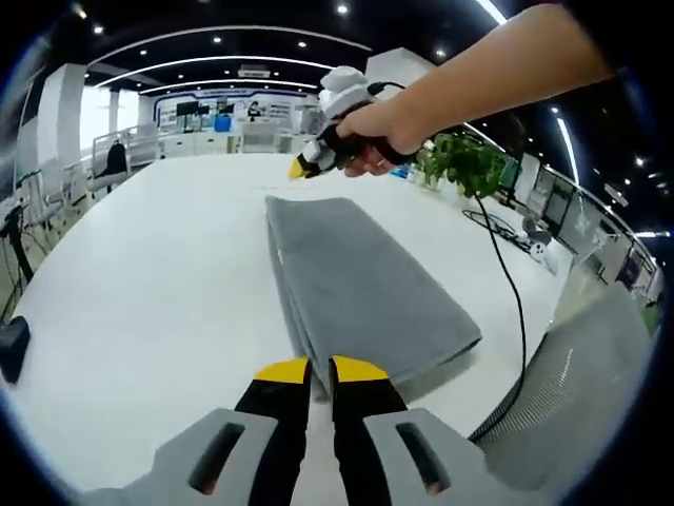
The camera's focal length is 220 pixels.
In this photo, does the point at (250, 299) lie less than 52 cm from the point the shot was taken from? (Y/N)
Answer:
Y.
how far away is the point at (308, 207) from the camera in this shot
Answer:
38.3 cm.
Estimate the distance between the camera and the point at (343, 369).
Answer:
9.3 cm.
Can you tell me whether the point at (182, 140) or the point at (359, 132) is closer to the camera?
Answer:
The point at (359, 132).
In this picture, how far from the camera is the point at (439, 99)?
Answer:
15.8 cm.
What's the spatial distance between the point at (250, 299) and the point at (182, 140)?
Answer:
277.0 cm.
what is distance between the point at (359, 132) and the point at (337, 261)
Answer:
16.0 cm.
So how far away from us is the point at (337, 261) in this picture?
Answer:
25.8 cm.
